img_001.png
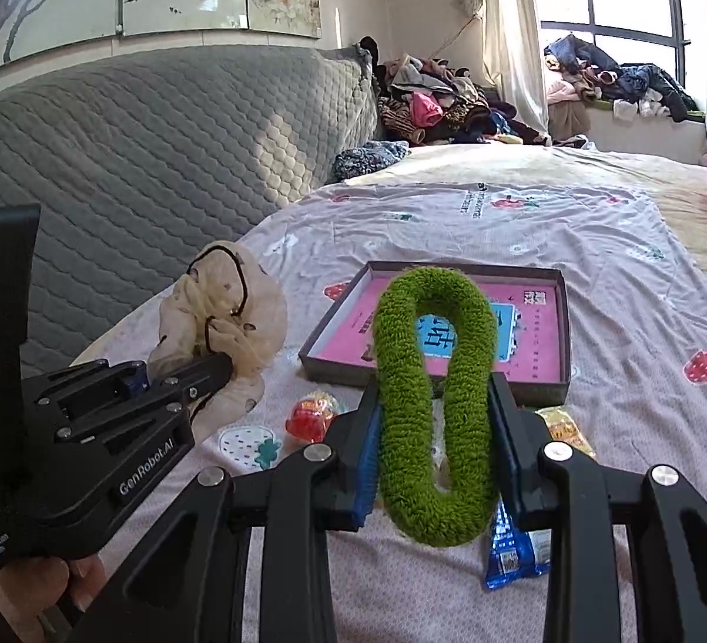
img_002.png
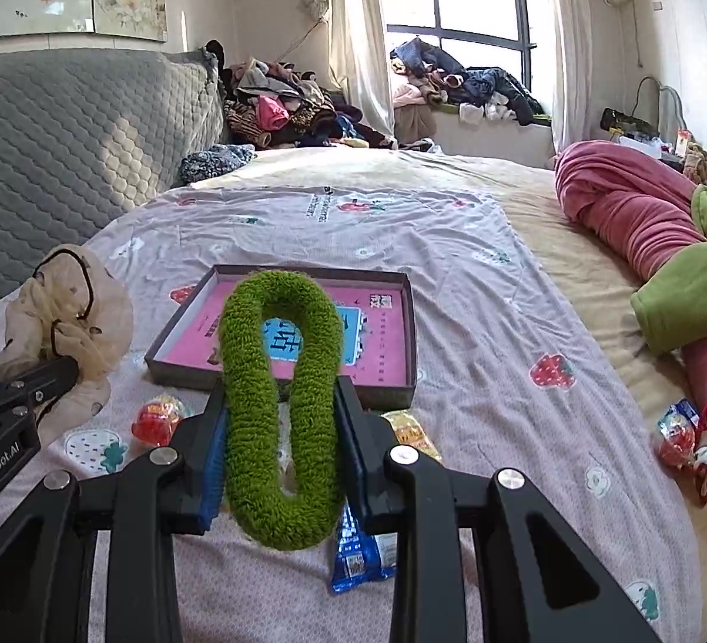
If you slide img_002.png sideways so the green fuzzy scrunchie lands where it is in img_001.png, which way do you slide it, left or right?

right

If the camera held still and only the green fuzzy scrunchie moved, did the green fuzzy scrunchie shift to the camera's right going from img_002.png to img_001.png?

yes

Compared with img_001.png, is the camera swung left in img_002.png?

no

